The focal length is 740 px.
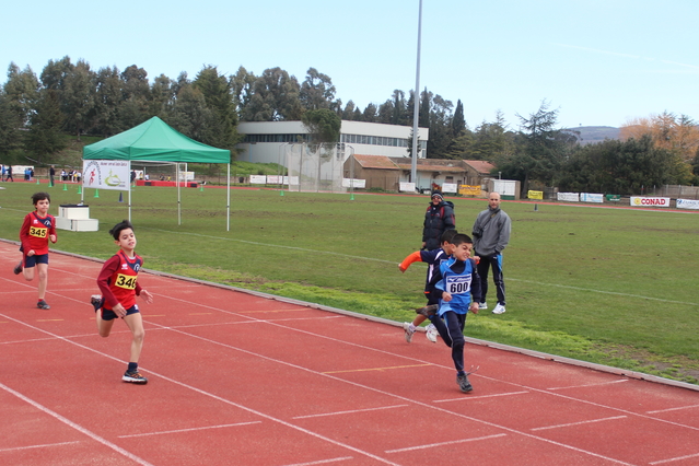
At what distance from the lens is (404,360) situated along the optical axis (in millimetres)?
8980

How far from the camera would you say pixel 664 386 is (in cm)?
802

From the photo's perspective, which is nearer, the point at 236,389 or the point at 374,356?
the point at 236,389

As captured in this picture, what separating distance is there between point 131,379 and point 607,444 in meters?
4.52

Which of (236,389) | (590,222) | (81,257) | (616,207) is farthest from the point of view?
(616,207)

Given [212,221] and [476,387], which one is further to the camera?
[212,221]

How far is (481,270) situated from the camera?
41.2ft

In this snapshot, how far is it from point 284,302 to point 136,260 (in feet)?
16.0

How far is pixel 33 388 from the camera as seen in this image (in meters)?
7.23

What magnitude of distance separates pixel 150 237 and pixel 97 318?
1533 cm

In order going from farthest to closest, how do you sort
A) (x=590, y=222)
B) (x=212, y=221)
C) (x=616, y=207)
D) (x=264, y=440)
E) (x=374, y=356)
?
(x=616, y=207) → (x=590, y=222) → (x=212, y=221) → (x=374, y=356) → (x=264, y=440)

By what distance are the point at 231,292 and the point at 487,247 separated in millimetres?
4542

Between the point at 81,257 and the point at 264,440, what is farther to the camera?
the point at 81,257

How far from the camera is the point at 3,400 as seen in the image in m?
6.84

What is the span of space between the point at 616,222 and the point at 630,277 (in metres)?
23.8

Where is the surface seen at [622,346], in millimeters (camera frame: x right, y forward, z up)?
(3697, 9893, -1530)

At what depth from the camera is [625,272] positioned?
1752cm

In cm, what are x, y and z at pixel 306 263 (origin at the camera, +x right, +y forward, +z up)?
(-102, 1792, -72)

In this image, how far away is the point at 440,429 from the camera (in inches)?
253

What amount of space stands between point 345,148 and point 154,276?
188 ft

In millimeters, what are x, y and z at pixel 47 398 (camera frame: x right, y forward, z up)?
(-2773, 6939, -1526)

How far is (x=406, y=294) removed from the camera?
45.5ft

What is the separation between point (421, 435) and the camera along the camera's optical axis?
6230 millimetres
